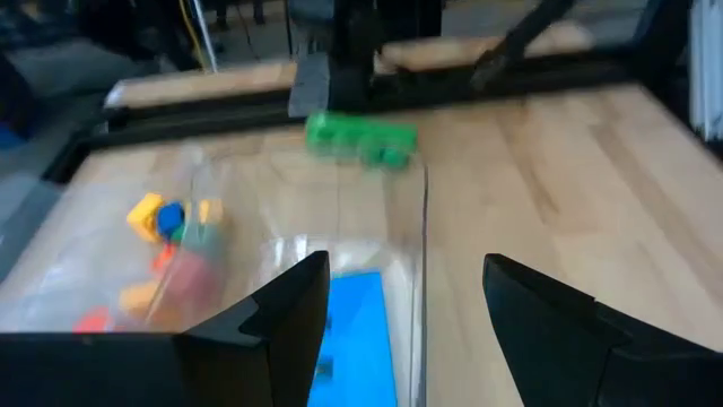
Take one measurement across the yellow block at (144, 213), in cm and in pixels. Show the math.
Actual size ≈ 4.1 cm
Endpoints: (144, 238), (145, 197)
Size in pixels = √((145 − 144)² + (238 − 197)²) = 41 px
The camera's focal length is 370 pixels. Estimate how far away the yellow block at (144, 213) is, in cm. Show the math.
Depth = focal length × actual size / size in pixels = 370 × 4.1 / 41 = 37.0 cm
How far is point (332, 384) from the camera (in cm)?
23.0
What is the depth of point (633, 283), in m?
0.286
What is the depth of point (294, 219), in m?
0.369
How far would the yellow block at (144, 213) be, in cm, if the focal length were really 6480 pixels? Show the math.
Depth = focal length × actual size / size in pixels = 6480 × 4.1 / 41 = 648.0 cm
